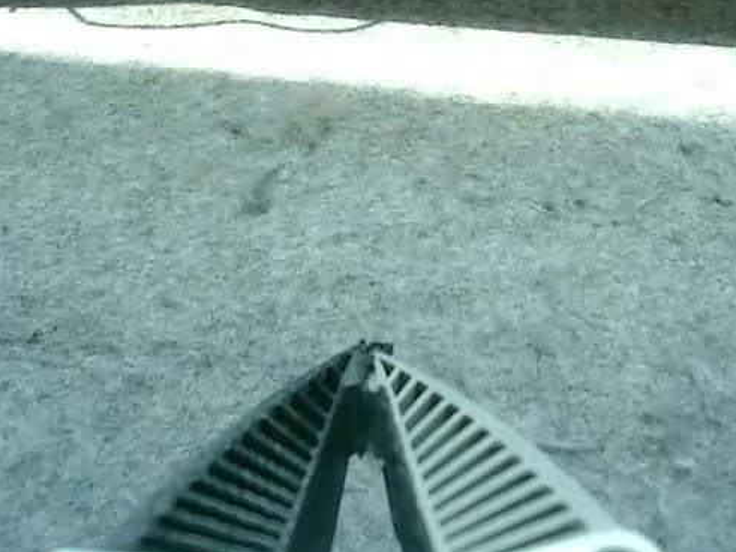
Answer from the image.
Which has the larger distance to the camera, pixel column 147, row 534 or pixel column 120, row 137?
Pixel column 120, row 137.
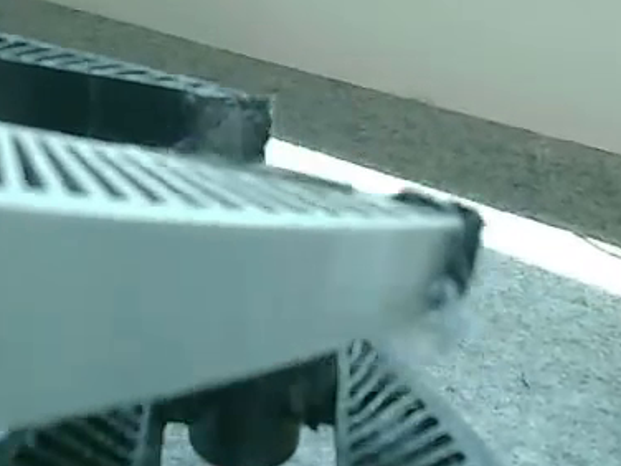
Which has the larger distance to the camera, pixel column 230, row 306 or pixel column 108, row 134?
Pixel column 108, row 134.
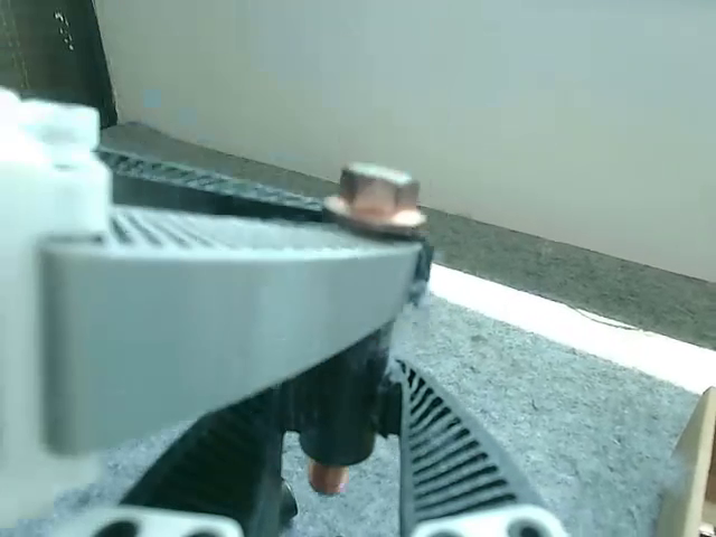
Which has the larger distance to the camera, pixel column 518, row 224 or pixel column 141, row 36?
Pixel column 141, row 36.
